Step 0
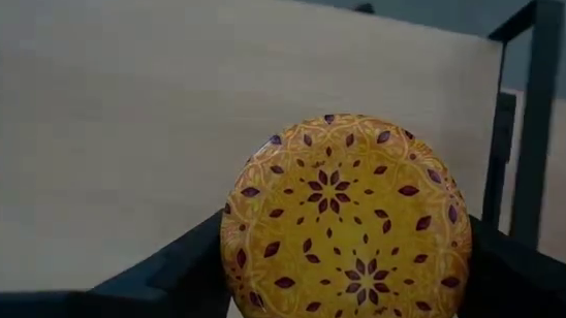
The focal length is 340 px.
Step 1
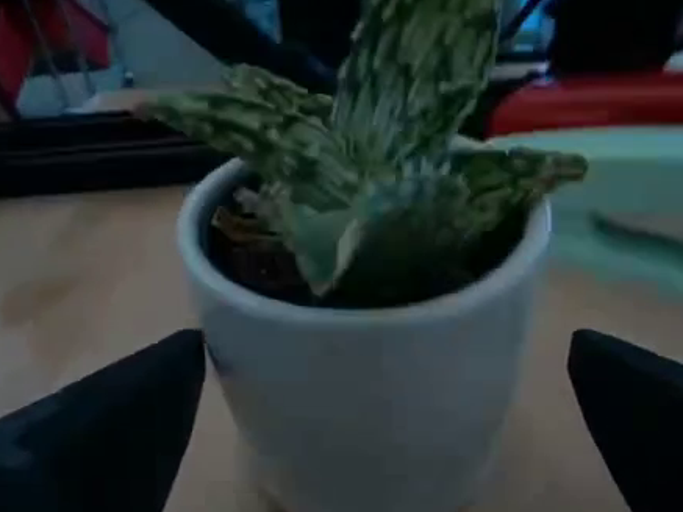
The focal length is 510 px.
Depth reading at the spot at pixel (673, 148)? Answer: ~17.4 cm
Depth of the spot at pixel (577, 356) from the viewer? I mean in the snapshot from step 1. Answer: ~10.2 cm
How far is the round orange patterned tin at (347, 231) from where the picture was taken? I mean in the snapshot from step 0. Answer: ~7.5 cm
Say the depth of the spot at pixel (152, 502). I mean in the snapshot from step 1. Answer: ~8.3 cm
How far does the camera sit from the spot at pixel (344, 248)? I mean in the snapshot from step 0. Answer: ~7.5 cm
